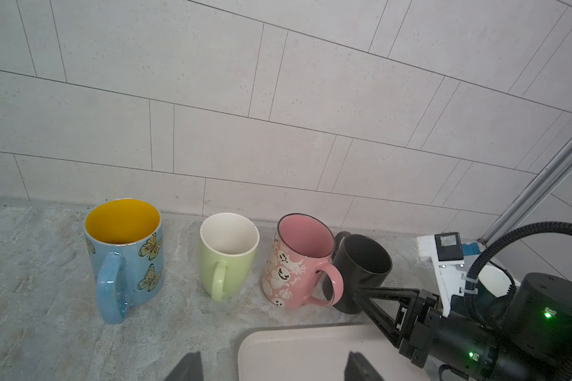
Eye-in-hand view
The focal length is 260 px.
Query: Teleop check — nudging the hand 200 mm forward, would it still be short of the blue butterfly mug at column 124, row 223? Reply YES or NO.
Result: YES
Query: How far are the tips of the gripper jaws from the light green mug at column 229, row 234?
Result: About 316 mm
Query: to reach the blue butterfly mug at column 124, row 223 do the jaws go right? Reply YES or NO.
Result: NO
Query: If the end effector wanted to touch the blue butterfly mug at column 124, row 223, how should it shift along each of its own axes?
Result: Left by 199 mm; down by 83 mm; forward by 258 mm
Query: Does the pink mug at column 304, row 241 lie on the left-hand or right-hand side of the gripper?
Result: Right
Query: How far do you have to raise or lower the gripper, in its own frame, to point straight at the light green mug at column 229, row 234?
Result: Down by 119 mm
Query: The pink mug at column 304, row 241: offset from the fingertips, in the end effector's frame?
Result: Right by 55 mm; down by 138 mm; forward by 297 mm
